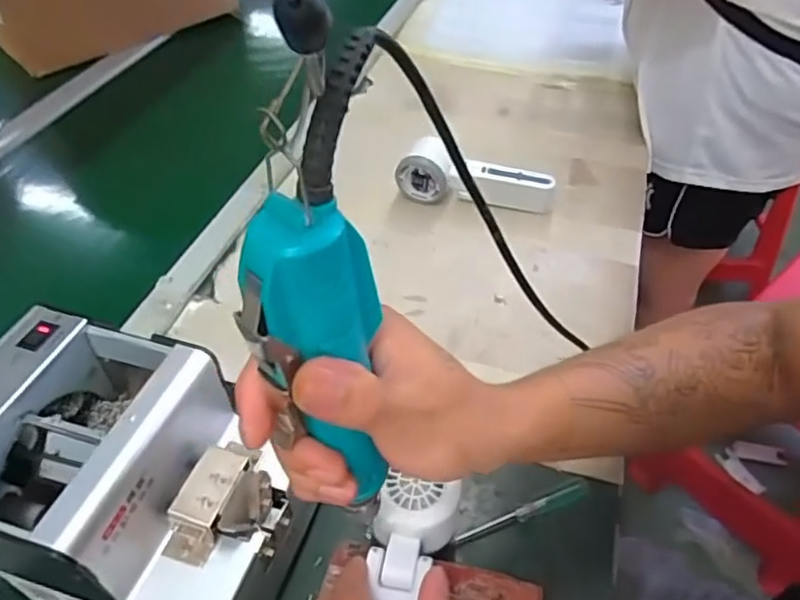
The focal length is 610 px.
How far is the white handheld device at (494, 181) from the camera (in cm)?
67.0
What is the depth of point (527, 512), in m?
0.429
